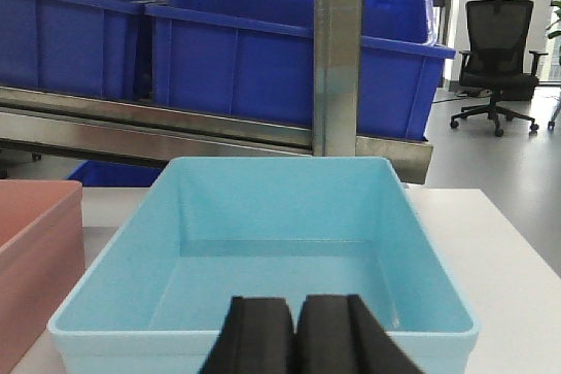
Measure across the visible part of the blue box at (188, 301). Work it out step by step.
True size ≈ 25.3 cm
Opposite edges: (50, 328), (435, 253)
Size in pixels = √((435 - 50)² + (328 - 253)²) = 392 px
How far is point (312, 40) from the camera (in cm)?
72.6
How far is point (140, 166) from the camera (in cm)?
78.2
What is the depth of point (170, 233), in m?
0.511
